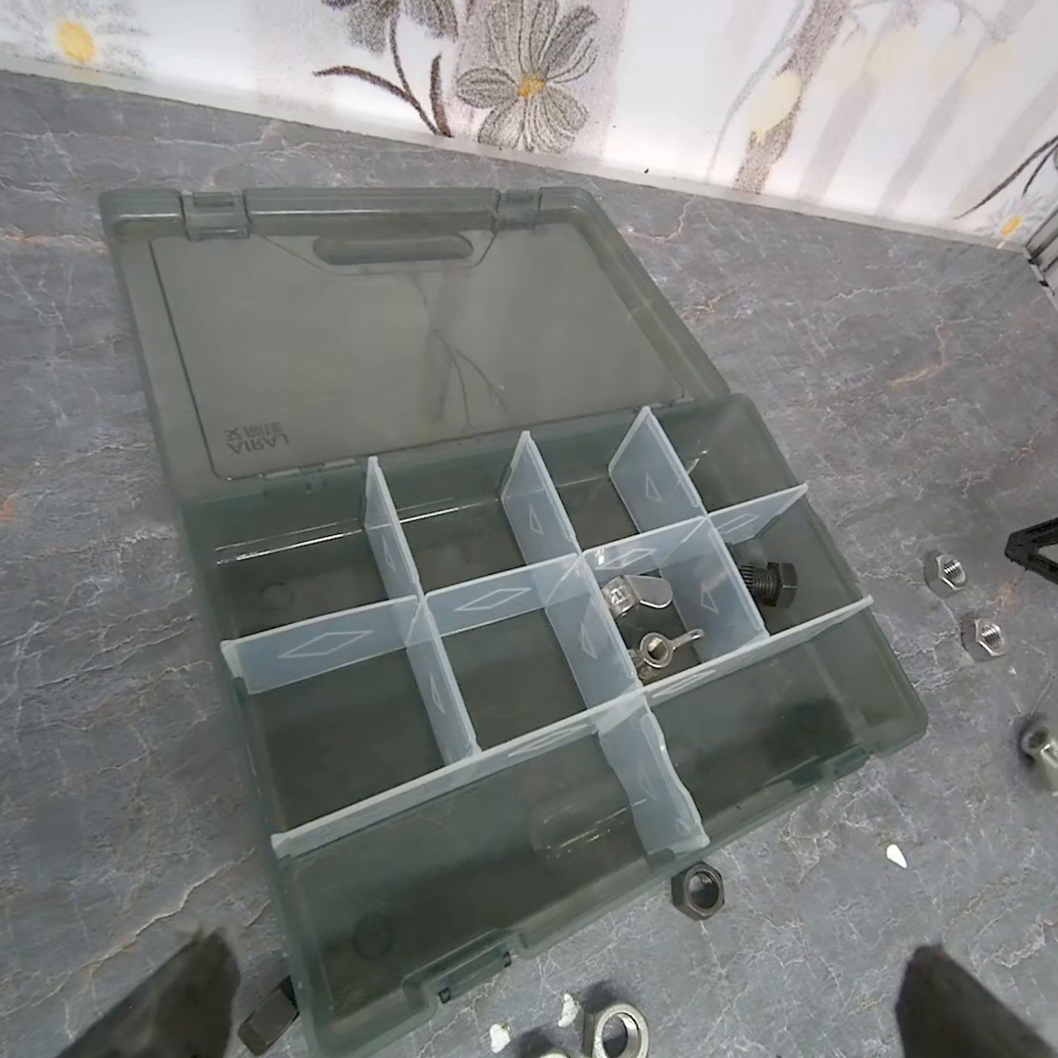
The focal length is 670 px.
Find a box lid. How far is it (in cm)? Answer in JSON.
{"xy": [353, 321], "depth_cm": 37.5}
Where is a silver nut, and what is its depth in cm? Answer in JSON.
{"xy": [945, 576], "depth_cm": 43.1}
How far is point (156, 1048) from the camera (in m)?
0.077
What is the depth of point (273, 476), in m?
0.279
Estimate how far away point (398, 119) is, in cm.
48.5
